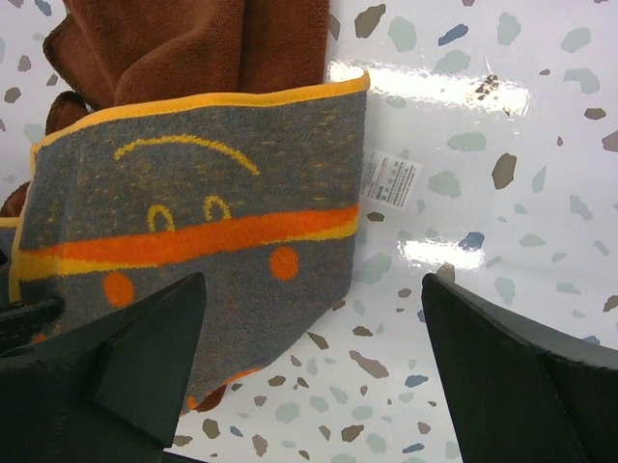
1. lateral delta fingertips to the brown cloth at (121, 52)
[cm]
10.6 centimetres to the left, approximately.
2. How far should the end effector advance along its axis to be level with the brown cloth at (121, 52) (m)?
Approx. 0.128 metres.
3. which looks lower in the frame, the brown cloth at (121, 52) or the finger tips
The finger tips are lower in the frame.
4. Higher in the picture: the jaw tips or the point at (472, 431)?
The jaw tips are higher in the picture.
